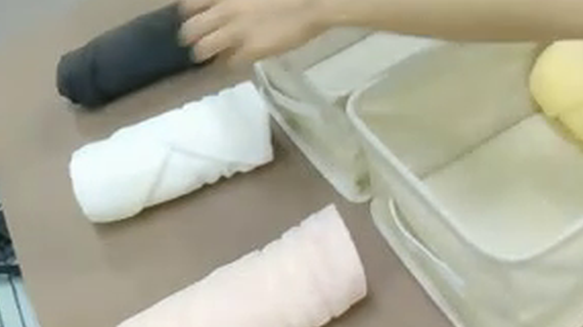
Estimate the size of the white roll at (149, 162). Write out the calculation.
True span ≈ 20.9 cm
Edges: (74, 192), (268, 117)
Span in the image = √((268 − 74)² + (192 − 117)²) = 208 px
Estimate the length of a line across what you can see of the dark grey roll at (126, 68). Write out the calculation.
True span ≈ 7.8 cm
Edges: (110, 31), (135, 89)
Span in the image = √((135 − 110)² + (89 − 31)²) = 63 px
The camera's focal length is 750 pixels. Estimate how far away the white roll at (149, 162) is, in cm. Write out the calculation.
Distance = focal length × true span ÷ span in the image = 750 × 20.9 ÷ 208 = 75.4 cm
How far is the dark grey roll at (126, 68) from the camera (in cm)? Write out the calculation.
Distance = focal length × true span ÷ span in the image = 750 × 7.8 ÷ 63 = 92.9 cm
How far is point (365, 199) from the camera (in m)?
0.699
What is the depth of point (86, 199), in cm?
74.1
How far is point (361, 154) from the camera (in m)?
0.644
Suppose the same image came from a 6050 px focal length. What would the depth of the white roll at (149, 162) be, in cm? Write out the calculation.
Distance = focal length × true span ÷ span in the image = 6050 × 20.9 ÷ 208 = 607.9 cm
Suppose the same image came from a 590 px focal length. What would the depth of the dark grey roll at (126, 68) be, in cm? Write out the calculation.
Distance = focal length × true span ÷ span in the image = 590 × 7.8 ÷ 63 = 73.0 cm
